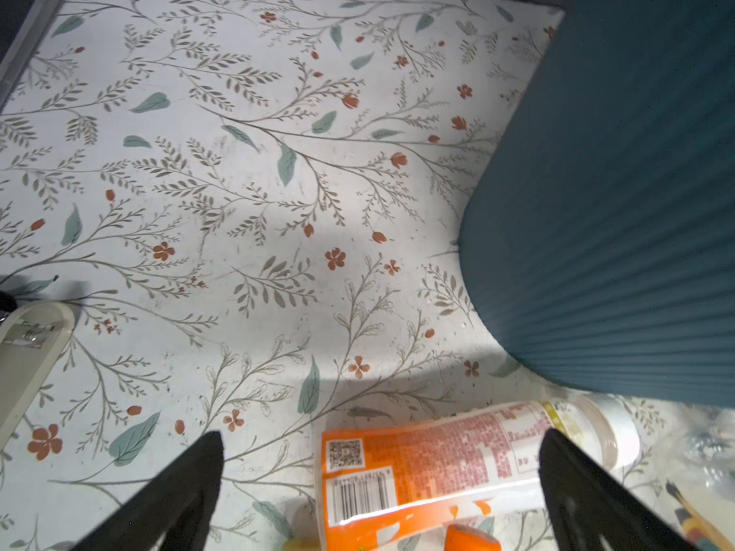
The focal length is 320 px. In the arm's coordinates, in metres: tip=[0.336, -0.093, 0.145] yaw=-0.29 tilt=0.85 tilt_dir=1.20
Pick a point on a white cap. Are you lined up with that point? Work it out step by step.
White cap: pixel (618, 417)
Going straight down, the gripper lands at: (360, 430)
Error right in the picture ≈ 0.154 m
Error up in the picture ≈ 0.005 m
Picture right, in the arm's axes = (cos(yaw), sin(yaw)) = (cos(-0.29), sin(-0.29)) = (0.958, -0.286)
Picture up, in the arm's axes = (-sin(yaw), cos(yaw)) = (0.286, 0.958)
Move = error right × picture right + error up × picture up = 0.154 × (0.958, -0.286) + 0.005 × (0.286, 0.958) = (0.149, -0.039) m
New position = tip + move = (0.336, -0.093) + (0.149, -0.039) = (0.485, -0.132) m
Length of the move = √(0.149² + (-0.039)²) = 0.154 m
Lined up (within 0.02 m)? 0.154 ≥ 0.02, so no
